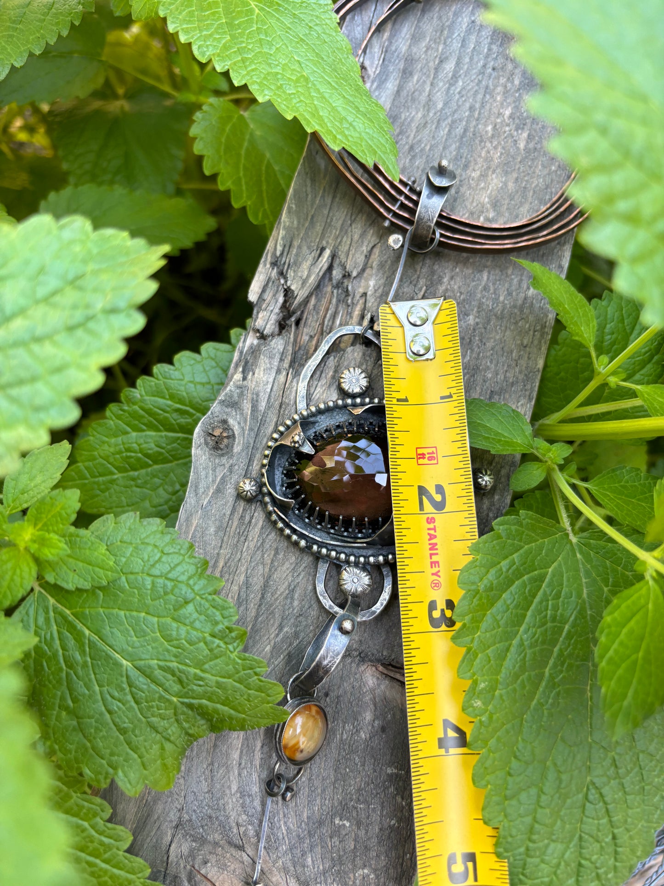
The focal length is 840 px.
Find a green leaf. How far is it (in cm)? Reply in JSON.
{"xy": [142, 663], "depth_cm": 17.8}
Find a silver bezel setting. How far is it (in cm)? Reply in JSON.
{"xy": [315, 534], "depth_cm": 20.1}
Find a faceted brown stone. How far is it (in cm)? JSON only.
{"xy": [349, 477], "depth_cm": 19.8}
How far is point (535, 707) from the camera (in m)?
0.179
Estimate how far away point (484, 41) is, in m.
0.227
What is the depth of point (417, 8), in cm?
22.7
